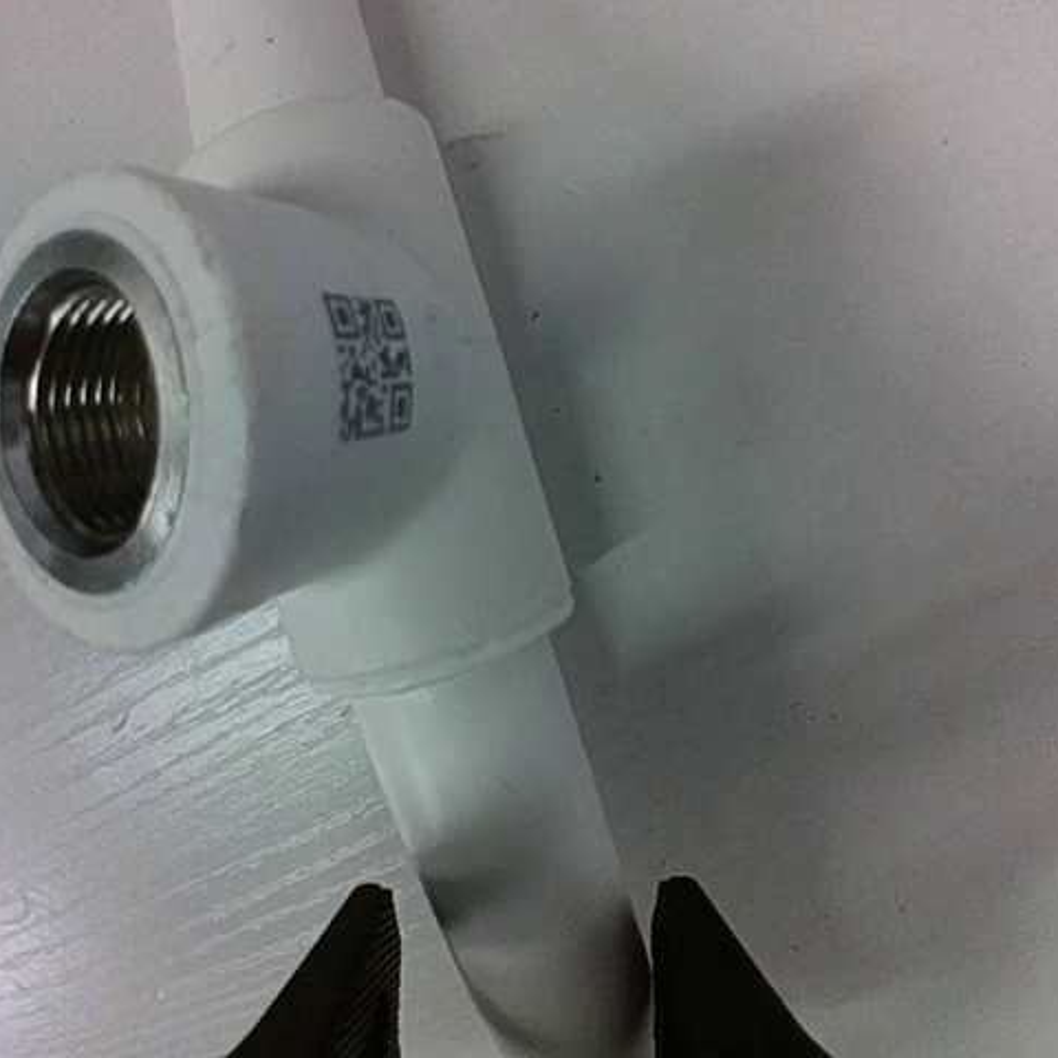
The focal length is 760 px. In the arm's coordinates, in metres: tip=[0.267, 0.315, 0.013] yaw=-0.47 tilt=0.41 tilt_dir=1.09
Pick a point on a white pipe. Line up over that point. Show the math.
White pipe: at (499, 827)
Where the gripper would land: (543, 910)
Error right in the image ≈ -0.006 m
Error up in the image ≈ 0.018 m
Image right, in the arm's axes = (cos(yaw), sin(yaw)) = (cos(-0.47), sin(-0.47)) = (0.892, -0.453)
Image up, in the arm's axes = (-sin(yaw), cos(yaw)) = (0.453, 0.892)
Move = error right · image right + error up · image up = -0.006 · (0.892, -0.453) + 0.018 · (0.453, 0.892) = (0.003, 0.019) m
New position = tip + move = (0.267, 0.315) + (0.003, 0.019) = (0.270, 0.334) m
Length of the move = √(0.003² + 0.019²) = 0.019 m
Already lined up (within 0.02 m)? 0.019 < 0.02, so yes
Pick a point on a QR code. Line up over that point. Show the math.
QR code: at (369, 366)
Where the gripper would land: (543, 910)
Error right in the image ≈ -0.015 m
Error up in the image ≈ 0.065 m
Image right, in the arm's axes = (cos(yaw), sin(yaw)) = (cos(-0.47), sin(-0.47)) = (0.892, -0.453)
Image up, in the arm's axes = (-sin(yaw), cos(yaw)) = (0.453, 0.892)
Move = error right · image right + error up · image up = -0.015 · (0.892, -0.453) + 0.065 · (0.453, 0.892) = (0.016, 0.065) m
New position = tip + move = (0.267, 0.315) + (0.016, 0.065) = (0.283, 0.380) m
Length of the move = √(0.016² + 0.065²) = 0.067 m
Already lined up (within 0.02 m)? 0.067 ≥ 0.02, so no
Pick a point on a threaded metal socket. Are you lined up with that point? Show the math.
Threaded metal socket: at (84, 408)
Where the gripper would land: (543, 910)
Error right in the image ≈ -0.038 m
Error up in the image ≈ 0.063 m
Image right, in the arm's axes = (cos(yaw), sin(yaw)) = (cos(-0.47), sin(-0.47)) = (0.892, -0.453)
Image up, in the arm's axes = (-sin(yaw), cos(yaw)) = (0.453, 0.892)
Move = error right · image right + error up · image up = -0.038 · (0.892, -0.453) + 0.063 · (0.453, 0.892) = (-0.005, 0.073) m
New position = tip + move = (0.267, 0.315) + (-0.005, 0.073) = (0.262, 0.388) m
Length of the move = √((-0.005)² + 0.073²) = 0.073 m
Lined up (within 0.02 m)? 0.073 ≥ 0.02, so no
